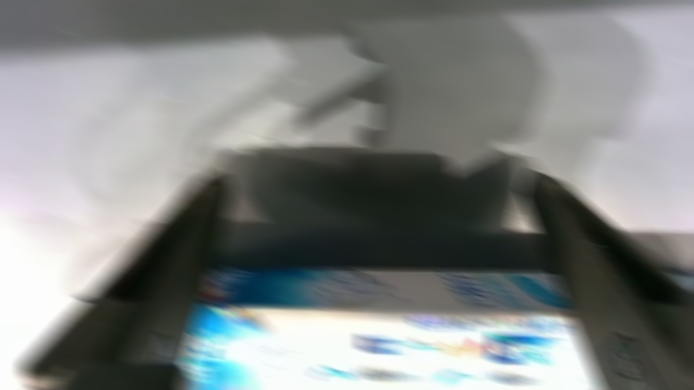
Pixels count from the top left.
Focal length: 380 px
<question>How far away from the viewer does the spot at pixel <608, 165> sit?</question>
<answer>Roughly 12.7 cm.</answer>
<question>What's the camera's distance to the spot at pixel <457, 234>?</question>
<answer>The spot at pixel <457, 234> sits about 13.8 cm away.</answer>
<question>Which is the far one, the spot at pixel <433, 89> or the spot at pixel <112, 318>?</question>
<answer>The spot at pixel <433, 89> is deeper.</answer>
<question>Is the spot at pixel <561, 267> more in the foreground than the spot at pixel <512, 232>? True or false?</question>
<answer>True.</answer>
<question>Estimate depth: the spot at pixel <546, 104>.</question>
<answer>Depth: 12.6 cm.</answer>
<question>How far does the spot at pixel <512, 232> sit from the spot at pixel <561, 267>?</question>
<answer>I get 3.6 cm.</answer>
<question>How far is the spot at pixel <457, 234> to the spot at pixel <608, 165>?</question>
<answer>Best guess: 5.5 cm.</answer>
